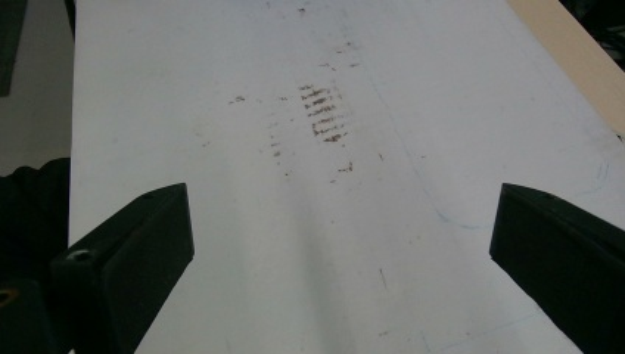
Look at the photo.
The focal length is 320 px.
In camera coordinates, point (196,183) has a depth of 283 mm.
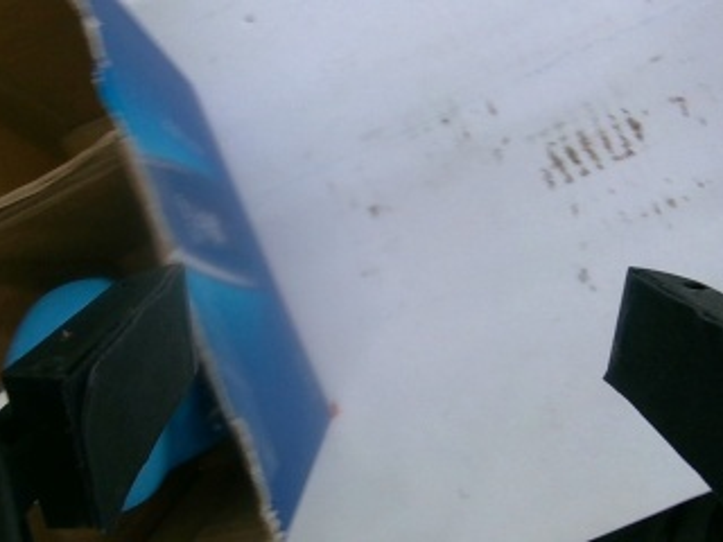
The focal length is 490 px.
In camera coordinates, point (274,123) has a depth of 329 mm.
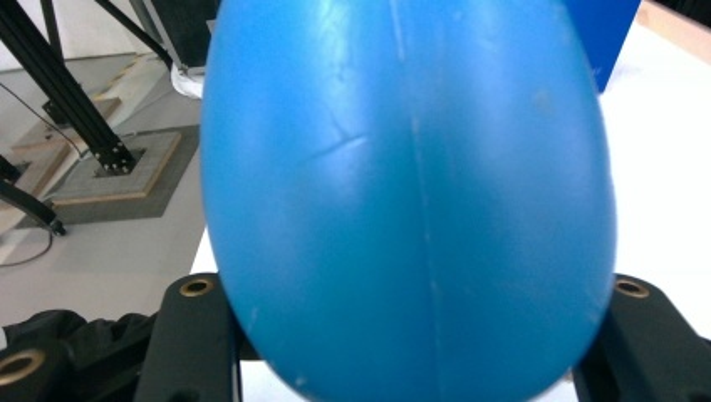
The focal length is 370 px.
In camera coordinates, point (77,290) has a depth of 1118 mm.
